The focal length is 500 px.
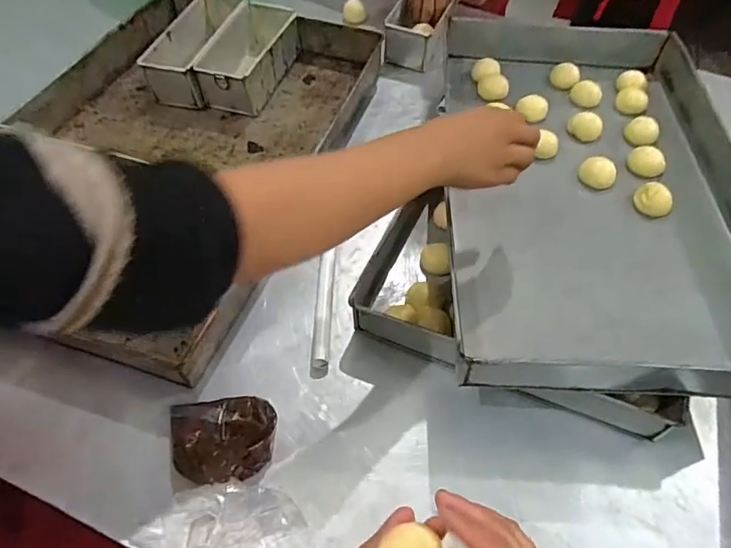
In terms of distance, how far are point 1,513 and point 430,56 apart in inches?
35.97

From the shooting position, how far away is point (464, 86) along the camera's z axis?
0.813 m

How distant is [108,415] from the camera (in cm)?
54.2

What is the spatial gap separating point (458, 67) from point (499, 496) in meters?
0.677

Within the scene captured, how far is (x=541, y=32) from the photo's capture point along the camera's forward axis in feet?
2.878

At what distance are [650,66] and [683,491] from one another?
0.686 m

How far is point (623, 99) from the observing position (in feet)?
2.566

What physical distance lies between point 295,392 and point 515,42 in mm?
728

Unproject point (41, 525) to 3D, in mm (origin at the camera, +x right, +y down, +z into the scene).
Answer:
(-395, 309, 621)

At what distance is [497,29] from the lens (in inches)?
35.16

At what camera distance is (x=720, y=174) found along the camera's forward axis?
64.3 cm

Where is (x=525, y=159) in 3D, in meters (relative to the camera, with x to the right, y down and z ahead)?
(0.161, -0.114, 0.500)

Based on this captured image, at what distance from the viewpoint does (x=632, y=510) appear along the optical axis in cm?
46.6

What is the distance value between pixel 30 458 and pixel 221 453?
20.8 centimetres

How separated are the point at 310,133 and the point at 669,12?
5.761 ft

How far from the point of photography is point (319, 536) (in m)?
0.452

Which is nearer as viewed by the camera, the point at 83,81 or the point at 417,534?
the point at 417,534

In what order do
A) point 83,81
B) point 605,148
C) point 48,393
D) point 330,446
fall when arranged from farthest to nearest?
1. point 83,81
2. point 605,148
3. point 48,393
4. point 330,446

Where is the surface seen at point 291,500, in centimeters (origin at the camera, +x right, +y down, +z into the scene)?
(-7.0, 21.6, 46.9)

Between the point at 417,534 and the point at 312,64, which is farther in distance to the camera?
the point at 312,64

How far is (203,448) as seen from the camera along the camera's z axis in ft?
1.539

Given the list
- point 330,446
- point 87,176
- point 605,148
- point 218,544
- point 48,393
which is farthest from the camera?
point 605,148

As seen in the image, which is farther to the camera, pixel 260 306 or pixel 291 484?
pixel 260 306
